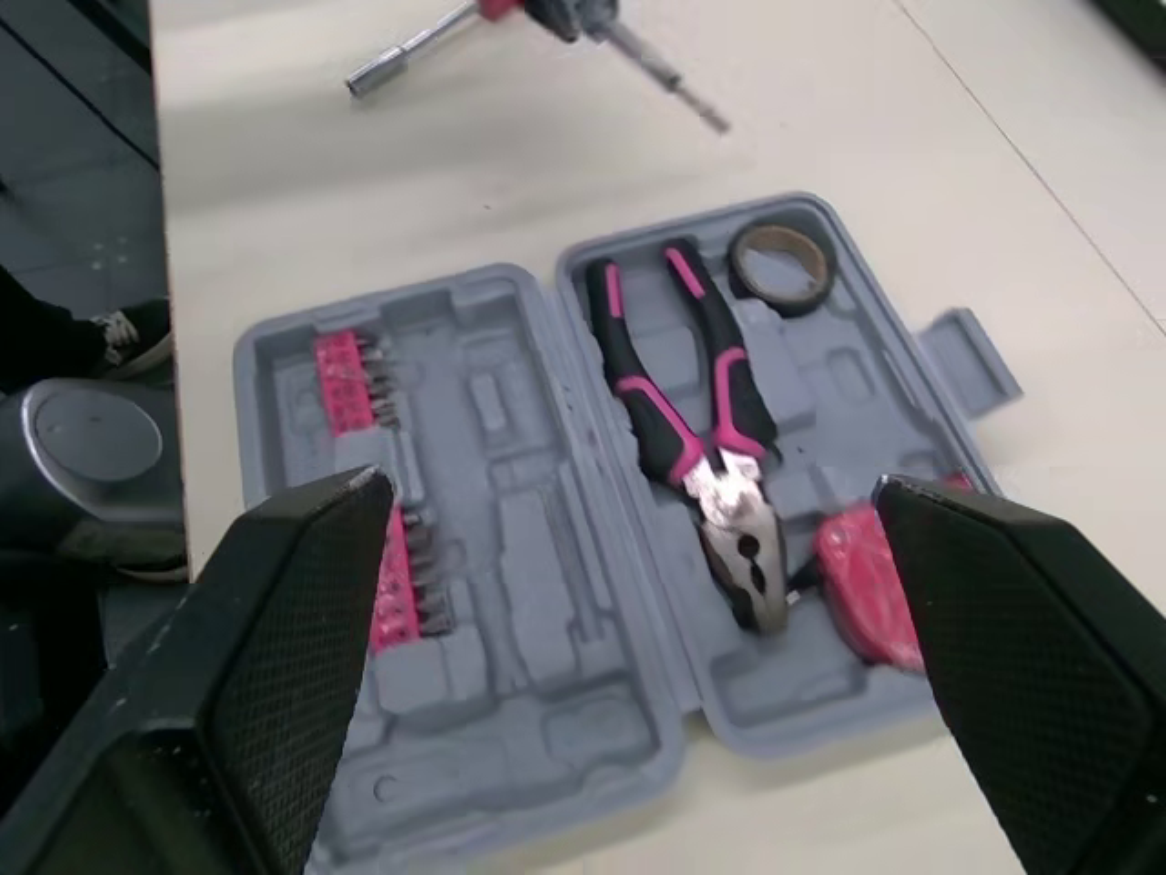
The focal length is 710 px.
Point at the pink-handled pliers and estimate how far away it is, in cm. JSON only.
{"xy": [742, 538], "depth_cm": 23.1}
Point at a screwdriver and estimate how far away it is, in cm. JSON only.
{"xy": [565, 26], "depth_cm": 22.0}
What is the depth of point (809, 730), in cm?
20.4
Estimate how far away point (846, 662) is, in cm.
22.5
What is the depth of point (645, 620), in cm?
21.8
